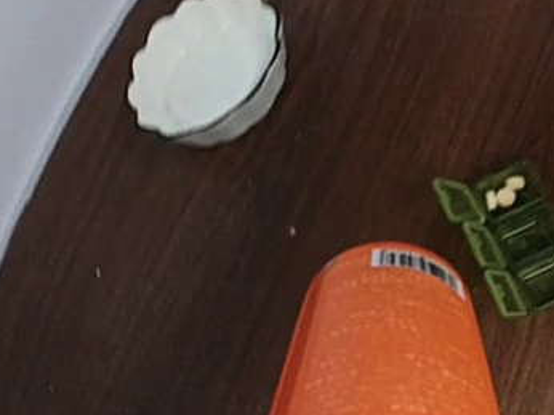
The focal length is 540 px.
<question>I'd like the distance from the camera to the spot at <413, 191>. Give it in centimeters.</question>
<answer>35.0 cm, roughly.</answer>
<question>I want to know how far the spot at <133, 252> is from the camera. Give it in centimeters.</question>
<answer>43.1 cm.</answer>
<question>How far off is the spot at <96, 269> from whoever took this picture, in centimeters?</question>
<answer>The camera is 44.3 cm from the spot at <96, 269>.</answer>
<question>I need to know which of the spot at <53, 340> and the spot at <354, 149> is farther from the camera.</question>
<answer>The spot at <53, 340> is the farther one.</answer>
